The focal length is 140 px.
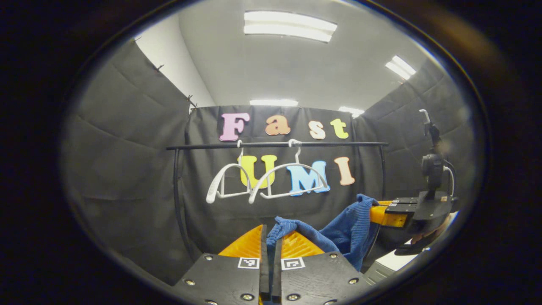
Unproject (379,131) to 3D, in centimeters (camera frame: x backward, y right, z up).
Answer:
(-112.2, 120.1, 29.1)

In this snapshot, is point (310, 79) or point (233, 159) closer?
point (233, 159)

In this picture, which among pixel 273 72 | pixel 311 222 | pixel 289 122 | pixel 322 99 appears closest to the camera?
pixel 311 222

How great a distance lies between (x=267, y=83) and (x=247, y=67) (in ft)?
1.921

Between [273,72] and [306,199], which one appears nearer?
[306,199]

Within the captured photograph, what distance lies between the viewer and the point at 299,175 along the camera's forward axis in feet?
3.395

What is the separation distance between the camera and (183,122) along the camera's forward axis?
1120 mm

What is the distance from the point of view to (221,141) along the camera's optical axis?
1203 mm

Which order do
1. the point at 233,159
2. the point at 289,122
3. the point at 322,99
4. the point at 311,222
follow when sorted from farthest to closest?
1. the point at 322,99
2. the point at 289,122
3. the point at 233,159
4. the point at 311,222

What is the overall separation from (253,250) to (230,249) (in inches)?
0.66

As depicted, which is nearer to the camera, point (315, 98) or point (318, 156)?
point (318, 156)

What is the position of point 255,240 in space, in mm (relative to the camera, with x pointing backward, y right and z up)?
(-92, -13, -83)

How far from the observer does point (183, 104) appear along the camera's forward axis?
110.4 cm

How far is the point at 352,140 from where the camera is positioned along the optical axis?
112.9 centimetres

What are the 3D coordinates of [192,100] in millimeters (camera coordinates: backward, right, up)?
(-1306, -932, 727)

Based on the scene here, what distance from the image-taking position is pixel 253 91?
253.9 cm

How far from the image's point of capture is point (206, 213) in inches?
34.95

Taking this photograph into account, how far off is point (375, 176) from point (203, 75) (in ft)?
10.077

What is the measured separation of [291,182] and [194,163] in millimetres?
826

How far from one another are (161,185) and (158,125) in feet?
1.718

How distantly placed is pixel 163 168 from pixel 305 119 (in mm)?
1400

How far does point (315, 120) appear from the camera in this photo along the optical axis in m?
1.234

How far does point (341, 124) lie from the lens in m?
1.196
